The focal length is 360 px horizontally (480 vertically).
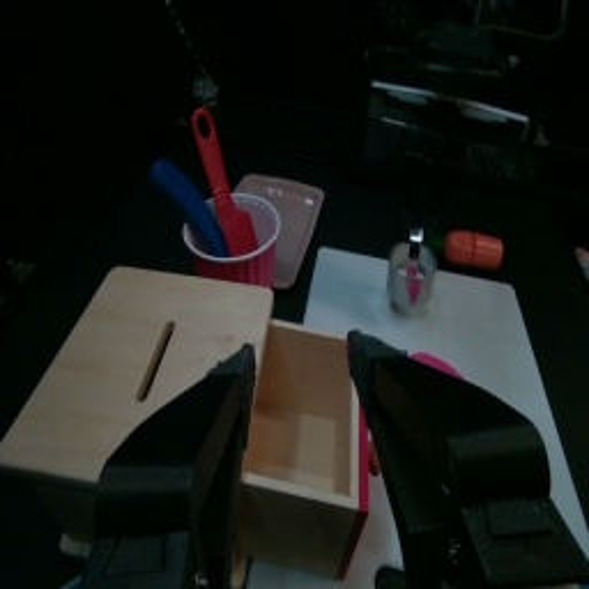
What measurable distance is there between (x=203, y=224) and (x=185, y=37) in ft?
1.965

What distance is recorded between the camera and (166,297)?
0.940ft

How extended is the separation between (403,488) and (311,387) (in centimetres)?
21.3

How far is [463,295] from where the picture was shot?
46.2cm

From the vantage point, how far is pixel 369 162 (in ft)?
2.060

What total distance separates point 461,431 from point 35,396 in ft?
0.839

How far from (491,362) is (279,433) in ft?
0.806

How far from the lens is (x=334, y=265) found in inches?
19.28

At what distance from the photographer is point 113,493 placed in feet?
0.229

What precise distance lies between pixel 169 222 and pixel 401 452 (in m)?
0.509

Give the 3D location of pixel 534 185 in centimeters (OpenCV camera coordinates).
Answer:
(42.0, -15.1, 62.7)

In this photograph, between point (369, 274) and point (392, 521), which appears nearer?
point (392, 521)

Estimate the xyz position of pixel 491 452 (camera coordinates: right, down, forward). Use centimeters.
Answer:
(4.0, 2.3, 7.3)

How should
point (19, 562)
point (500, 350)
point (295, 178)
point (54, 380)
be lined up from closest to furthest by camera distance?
point (54, 380), point (19, 562), point (500, 350), point (295, 178)

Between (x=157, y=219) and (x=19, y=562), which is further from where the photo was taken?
(x=157, y=219)

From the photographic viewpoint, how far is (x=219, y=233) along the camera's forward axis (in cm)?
37.8

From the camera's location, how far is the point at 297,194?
0.597 m

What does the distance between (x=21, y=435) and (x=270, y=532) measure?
0.531ft

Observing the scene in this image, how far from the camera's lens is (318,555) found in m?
0.251

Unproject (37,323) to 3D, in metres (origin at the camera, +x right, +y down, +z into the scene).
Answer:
(-0.307, 0.021, 0.421)

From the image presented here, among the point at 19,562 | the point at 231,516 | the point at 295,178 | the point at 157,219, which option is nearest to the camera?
the point at 231,516

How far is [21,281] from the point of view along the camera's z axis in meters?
0.456

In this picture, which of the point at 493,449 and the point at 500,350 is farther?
the point at 500,350
